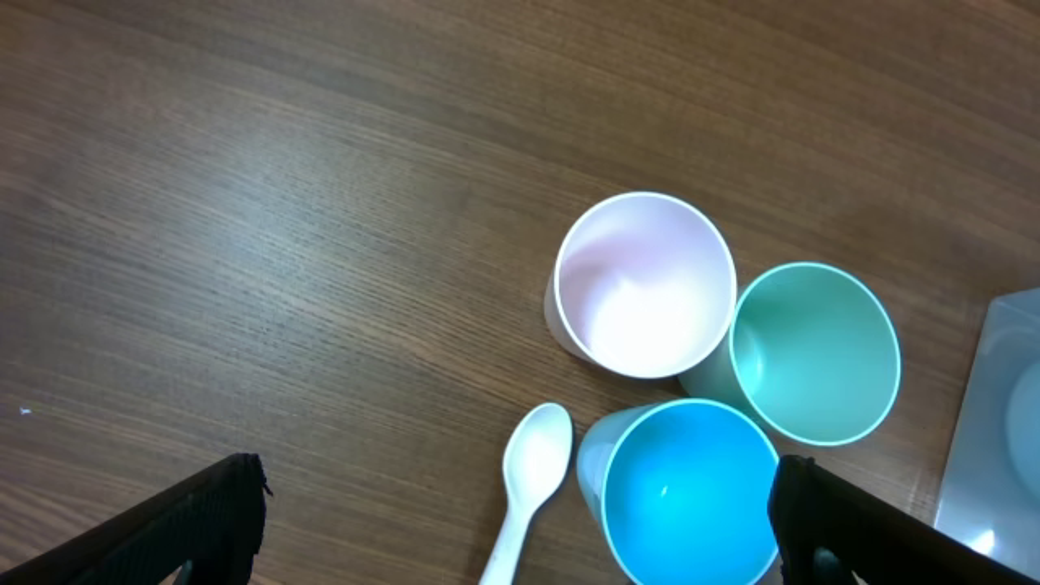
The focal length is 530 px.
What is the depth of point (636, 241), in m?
0.252
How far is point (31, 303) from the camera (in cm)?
26.0
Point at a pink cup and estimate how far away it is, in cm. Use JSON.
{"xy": [641, 293], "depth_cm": 28.9}
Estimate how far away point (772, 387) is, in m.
0.282
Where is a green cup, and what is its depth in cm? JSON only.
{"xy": [803, 368], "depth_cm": 26.4}
